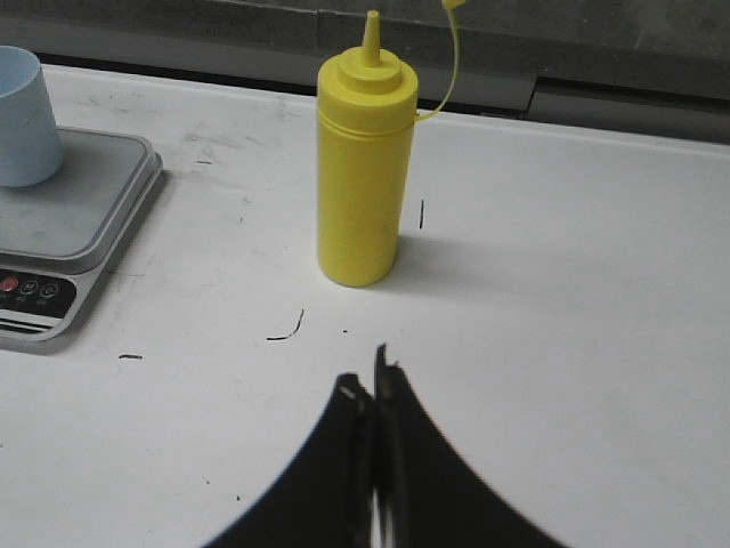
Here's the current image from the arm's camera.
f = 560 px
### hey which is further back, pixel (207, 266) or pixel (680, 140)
Pixel (680, 140).

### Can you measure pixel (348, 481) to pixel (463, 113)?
58.5 centimeters.

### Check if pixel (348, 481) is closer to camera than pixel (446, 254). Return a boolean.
True

